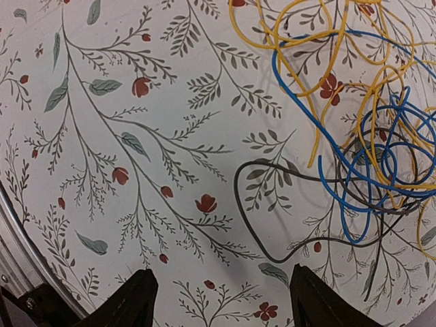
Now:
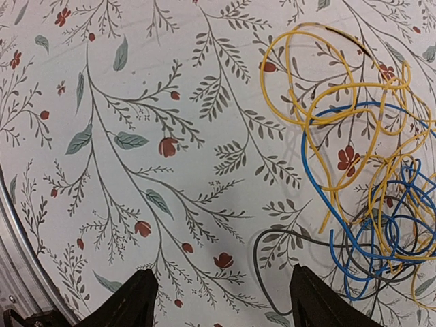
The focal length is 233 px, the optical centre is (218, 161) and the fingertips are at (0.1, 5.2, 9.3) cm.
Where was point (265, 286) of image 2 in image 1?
[255, 231]
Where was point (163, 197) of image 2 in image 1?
[139, 138]
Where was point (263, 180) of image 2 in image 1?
[241, 111]
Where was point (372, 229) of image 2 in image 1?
[367, 165]
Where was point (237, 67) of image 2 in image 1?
[206, 5]
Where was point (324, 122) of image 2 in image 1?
[298, 43]
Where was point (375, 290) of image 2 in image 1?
[377, 236]
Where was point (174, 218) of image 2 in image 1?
[150, 160]
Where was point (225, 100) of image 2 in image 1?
[195, 36]
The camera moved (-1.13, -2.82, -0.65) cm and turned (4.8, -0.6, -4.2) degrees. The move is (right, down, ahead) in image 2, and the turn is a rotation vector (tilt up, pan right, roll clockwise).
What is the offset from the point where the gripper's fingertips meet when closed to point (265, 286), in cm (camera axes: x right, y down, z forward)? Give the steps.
In image 1: (255, 231)
Lens distortion: too large to triangulate
Estimated depth ~ 14.1 cm
Right of the camera ~ 3.2 cm
Down from the camera ~ 8.5 cm
From the fingertips = (right, down, depth) - fingertips = (3.2, 8.5, 14.1) - (0.1, 5.2, 9.3) = (3.1, 3.3, 4.8) cm
Between the fingers? no
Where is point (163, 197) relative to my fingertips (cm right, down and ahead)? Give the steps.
In image 1: (139, 138)
Lens distortion: small
Corrected for the turn = (139, 138) rotated by (-4.8, 0.6, 4.2) degrees = (143, 152)
Disparity in y = 152 - 197 = -45 px
Pixels from centre = 152 - 161 = -9 px
Depth = (focal length * move down - pixels from centre * move ahead) / disparity = (233 * (-2.82) - (-9) * (-0.65)) / (-45) = (-657.06 - 5.85) / (-45) = -662.91 / (-45) = 14.7 cm
Right of the camera = (x - centre x) * depth / focal length = (163 - 218) * 14.7 / 233 = -3.5 cm
Down from the camera = (y - centre y) * depth / focal length = (197 - 161) * 14.7 / 233 = 2.3 cm
From the fingertips = (right, down, depth) - fingertips = (-3.5, 2.3, 14.7) - (0.1, 5.2, 9.3) = (-3.6, -2.9, 5.4) cm
Between the fingers? no
